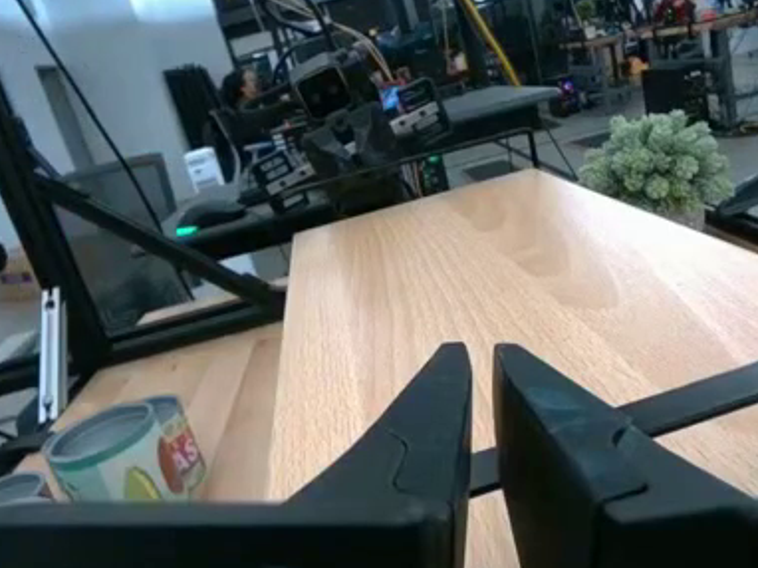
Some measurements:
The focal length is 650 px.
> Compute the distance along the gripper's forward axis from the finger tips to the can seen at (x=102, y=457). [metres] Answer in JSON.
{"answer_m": 0.214}
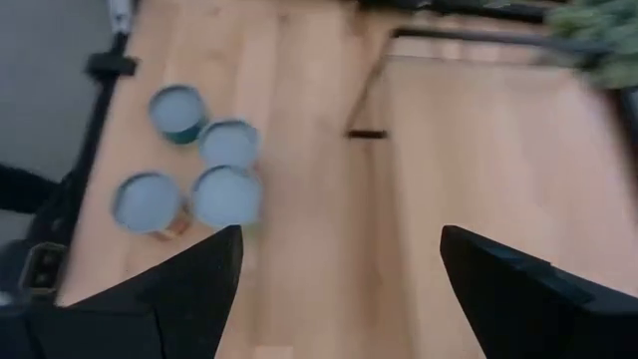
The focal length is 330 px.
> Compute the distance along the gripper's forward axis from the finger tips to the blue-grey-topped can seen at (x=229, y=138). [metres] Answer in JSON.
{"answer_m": 0.250}
